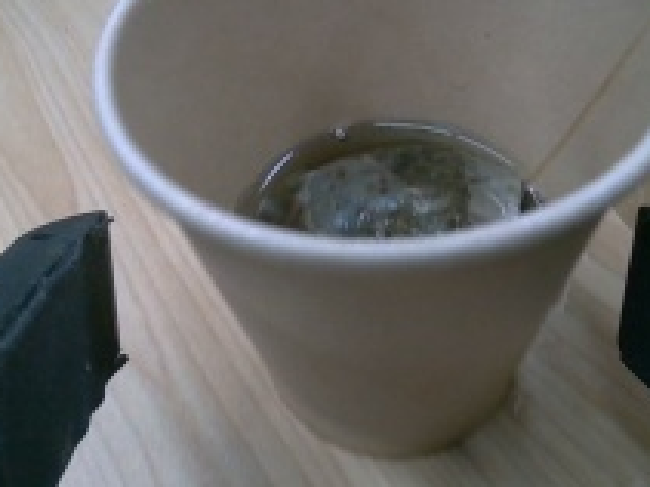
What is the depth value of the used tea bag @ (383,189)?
0.100 m
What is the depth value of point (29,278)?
0.074 m
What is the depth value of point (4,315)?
0.066 m
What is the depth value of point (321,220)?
0.097 m
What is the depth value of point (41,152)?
0.189 m
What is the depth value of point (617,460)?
0.130 m
